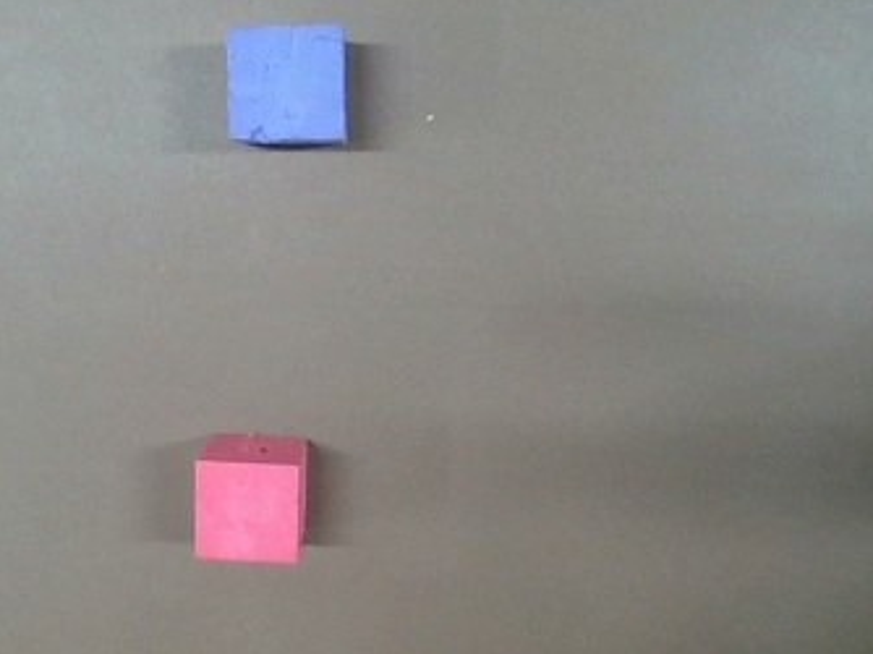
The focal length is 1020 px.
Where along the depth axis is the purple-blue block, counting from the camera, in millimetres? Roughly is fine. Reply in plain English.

The distance from the camera to the purple-blue block is 532 mm.

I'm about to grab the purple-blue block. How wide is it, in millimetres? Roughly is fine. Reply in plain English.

The real-world width of the purple-blue block is close to 61 mm.

